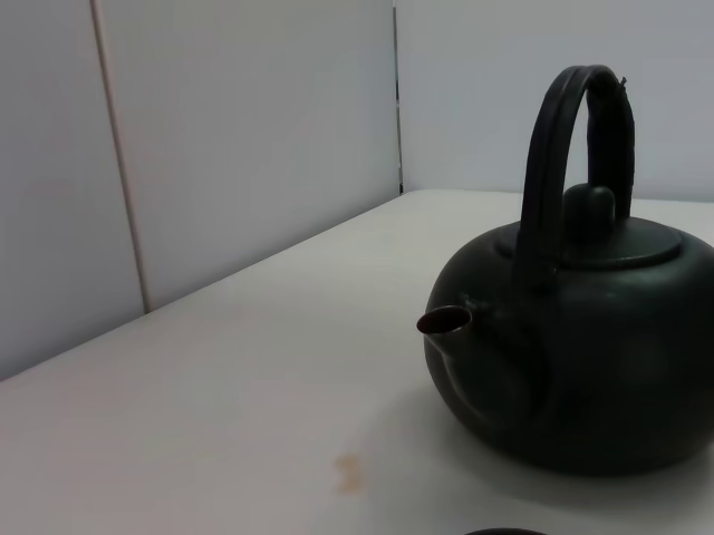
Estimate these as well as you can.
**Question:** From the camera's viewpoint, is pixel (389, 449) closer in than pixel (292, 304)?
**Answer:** yes

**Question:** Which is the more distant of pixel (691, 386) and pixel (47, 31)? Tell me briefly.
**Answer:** That would be pixel (47, 31).

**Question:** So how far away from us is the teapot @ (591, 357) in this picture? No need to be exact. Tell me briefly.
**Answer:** 241 mm, roughly.

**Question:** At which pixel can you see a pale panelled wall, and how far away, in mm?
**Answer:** (223, 145), 535 mm

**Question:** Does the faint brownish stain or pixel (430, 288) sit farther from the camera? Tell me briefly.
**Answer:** I think pixel (430, 288).

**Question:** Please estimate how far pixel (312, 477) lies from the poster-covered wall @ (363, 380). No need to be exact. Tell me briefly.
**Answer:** I can't spot any poster-covered wall.

